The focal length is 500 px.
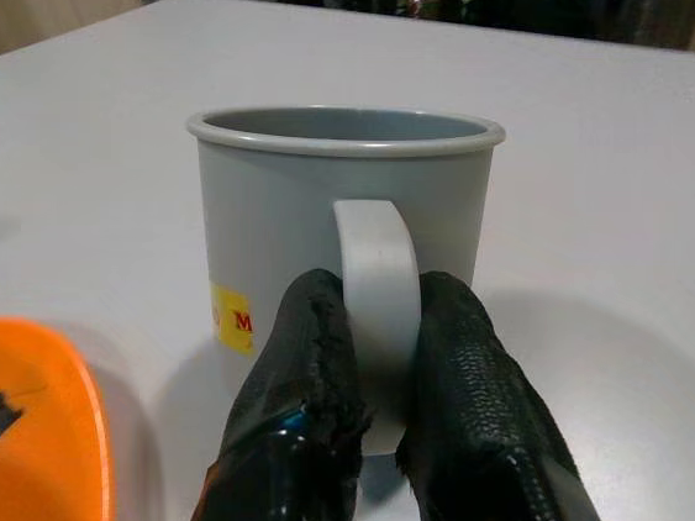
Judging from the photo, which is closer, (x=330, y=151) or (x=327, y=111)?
(x=330, y=151)

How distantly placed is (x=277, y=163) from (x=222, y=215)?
2.5cm

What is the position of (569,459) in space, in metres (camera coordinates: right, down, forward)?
(0.027, 0.024, 0.061)

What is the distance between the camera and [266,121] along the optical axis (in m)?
0.161

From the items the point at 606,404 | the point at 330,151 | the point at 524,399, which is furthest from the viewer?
the point at 606,404

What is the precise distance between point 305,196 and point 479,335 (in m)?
0.048

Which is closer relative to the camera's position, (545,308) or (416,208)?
(416,208)

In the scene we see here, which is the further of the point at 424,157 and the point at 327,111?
the point at 327,111

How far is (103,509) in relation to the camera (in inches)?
5.49

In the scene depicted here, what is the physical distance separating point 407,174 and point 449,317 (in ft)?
0.116

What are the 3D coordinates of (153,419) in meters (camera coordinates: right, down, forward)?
(-0.067, 0.055, 0.172)

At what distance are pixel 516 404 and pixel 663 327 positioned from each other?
16.0 centimetres

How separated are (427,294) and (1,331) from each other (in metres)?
0.190

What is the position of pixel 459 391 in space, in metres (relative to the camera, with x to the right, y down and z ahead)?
(0.014, 0.016, 0.063)

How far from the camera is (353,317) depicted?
0.076 meters

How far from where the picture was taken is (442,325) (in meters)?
0.074

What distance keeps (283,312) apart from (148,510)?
11.2 cm

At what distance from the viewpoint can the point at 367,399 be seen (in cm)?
8.0

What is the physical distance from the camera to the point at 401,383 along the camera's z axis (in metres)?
0.079

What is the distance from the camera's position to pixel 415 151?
0.318ft

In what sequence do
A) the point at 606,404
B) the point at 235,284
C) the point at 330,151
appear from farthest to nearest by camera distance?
1. the point at 606,404
2. the point at 235,284
3. the point at 330,151

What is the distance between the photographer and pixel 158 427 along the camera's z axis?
0.557 ft

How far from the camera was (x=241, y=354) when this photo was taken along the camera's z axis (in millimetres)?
137
